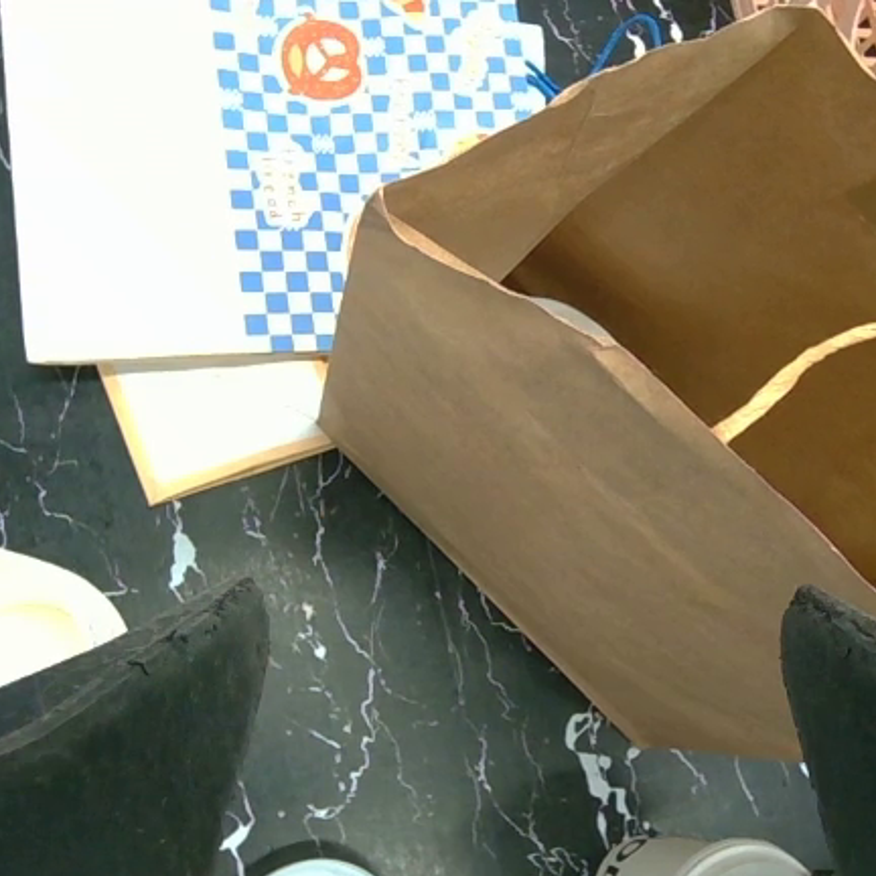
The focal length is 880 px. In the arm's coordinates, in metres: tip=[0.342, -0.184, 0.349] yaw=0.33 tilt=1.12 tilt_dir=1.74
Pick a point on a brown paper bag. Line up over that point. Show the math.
Brown paper bag: at (733, 201)
Going straight down, the gripper lands at: (329, 657)
Offset right in the picture ≈ 0.100 m
Offset up in the picture ≈ 0.143 m
Picture right, in the arm's axes = (cos(yaw), sin(yaw)) = (cos(0.33), sin(0.33)) = (0.946, 0.324)
Picture up, in the arm's axes = (-sin(yaw), cos(yaw)) = (-0.324, 0.946)
Move = offset right * picture right + offset up * picture up = 0.100 * (0.946, 0.324) + 0.143 * (-0.324, 0.946) = (0.048, 0.168) m
Goal = tip + move = (0.342, -0.184) + (0.048, 0.168) = (0.390, -0.016) m
Distance to move = sqrt(0.048^2 + 0.168^2) = 0.175 m
Lined up before moving (within 0.02 m)? 0.175 >= 0.02, so no
